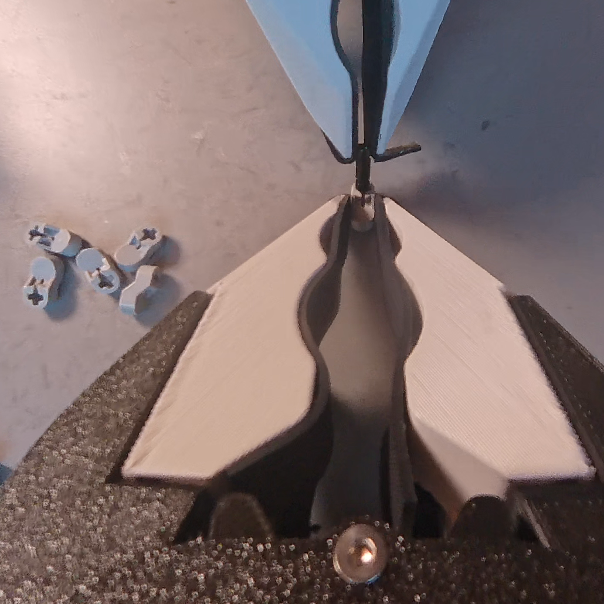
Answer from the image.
| point (471,463) observed depth (m) | 0.066 |
| depth to point (539,40) (m) | 0.151 |
| sensor-to-point (550,255) distance (m) | 0.141 |
